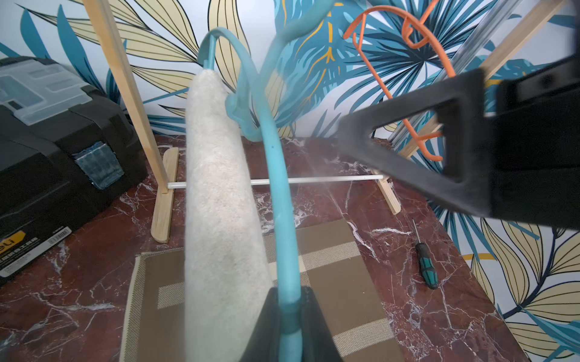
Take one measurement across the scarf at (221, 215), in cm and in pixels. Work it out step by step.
Physical size ≈ 5.9 cm
Opposite edges: (185, 215), (258, 215)
Size in the image = 258 − 185 = 73 px
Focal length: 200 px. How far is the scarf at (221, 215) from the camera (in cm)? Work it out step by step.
Depth = focal length × physical size ÷ size in the image = 200 × 5.9 ÷ 73 = 16.2 cm
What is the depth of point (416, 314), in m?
0.441
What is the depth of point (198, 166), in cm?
17.9
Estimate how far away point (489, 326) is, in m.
0.469
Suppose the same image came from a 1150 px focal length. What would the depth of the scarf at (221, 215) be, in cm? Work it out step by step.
Depth = focal length × physical size ÷ size in the image = 1150 × 5.9 ÷ 73 = 92.9 cm
